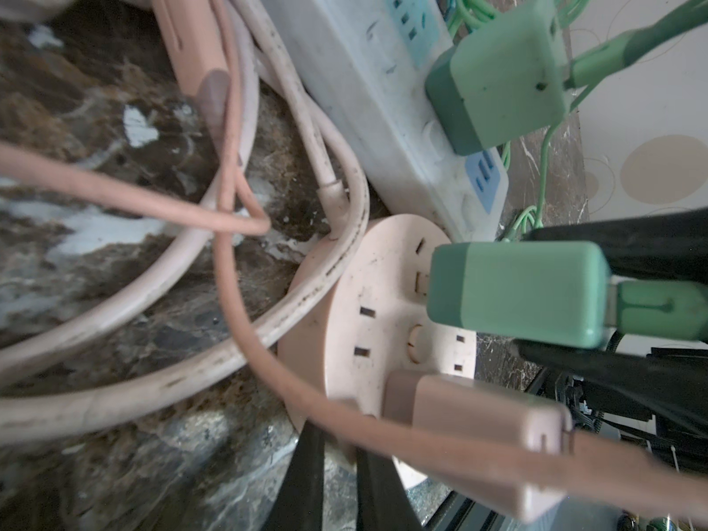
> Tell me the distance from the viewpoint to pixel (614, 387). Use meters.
0.081 meters
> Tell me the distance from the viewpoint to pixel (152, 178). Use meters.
0.084 meters
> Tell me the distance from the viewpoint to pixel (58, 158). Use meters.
0.070 meters
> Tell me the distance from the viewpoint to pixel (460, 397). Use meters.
0.089 meters
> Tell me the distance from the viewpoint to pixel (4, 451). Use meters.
0.061 meters
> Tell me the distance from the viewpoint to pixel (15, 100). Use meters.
0.065 meters
